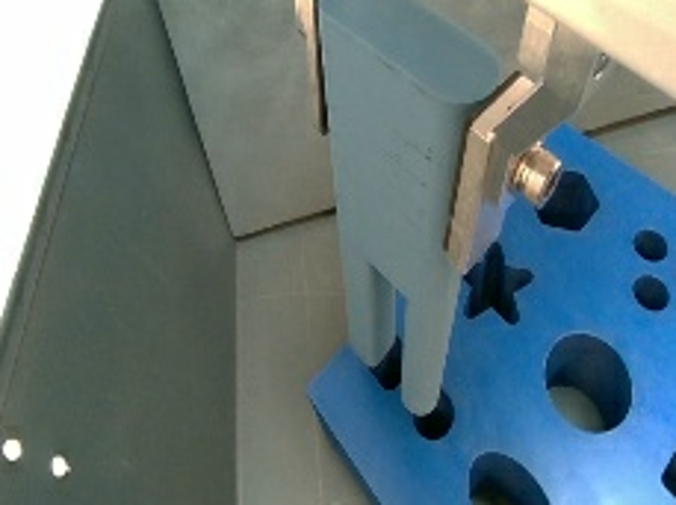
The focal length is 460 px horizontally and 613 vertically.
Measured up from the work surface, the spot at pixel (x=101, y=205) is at 117 millimetres.
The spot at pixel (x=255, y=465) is 0 millimetres above the work surface.
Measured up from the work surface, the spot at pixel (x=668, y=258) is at 49 millimetres.
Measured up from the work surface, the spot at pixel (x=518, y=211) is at 49 millimetres.
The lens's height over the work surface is 283 millimetres.
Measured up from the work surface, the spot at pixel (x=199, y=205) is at 45 millimetres.
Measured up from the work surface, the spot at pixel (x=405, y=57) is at 216 millimetres.
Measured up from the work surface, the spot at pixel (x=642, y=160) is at 0 millimetres.
